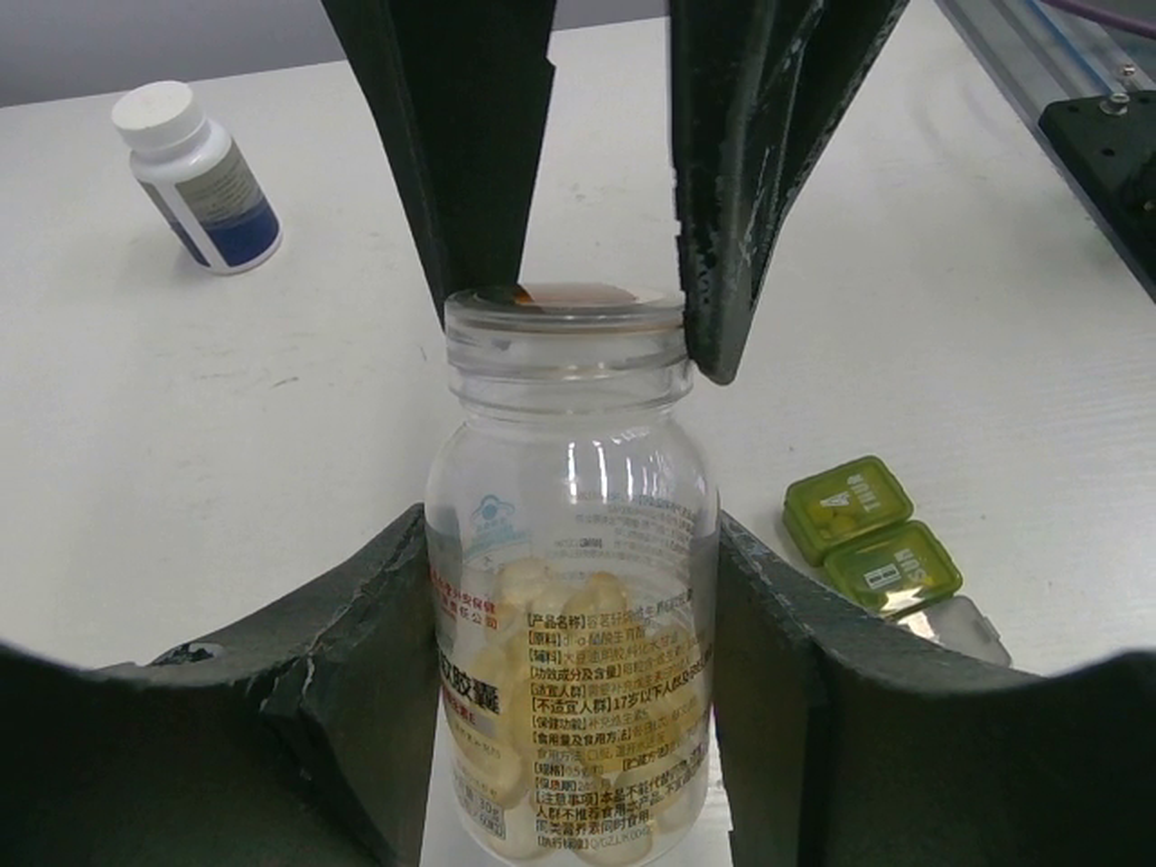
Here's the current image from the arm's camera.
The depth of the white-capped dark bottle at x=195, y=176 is 34.0 centimetres.
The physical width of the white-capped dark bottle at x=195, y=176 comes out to 4.9 centimetres.
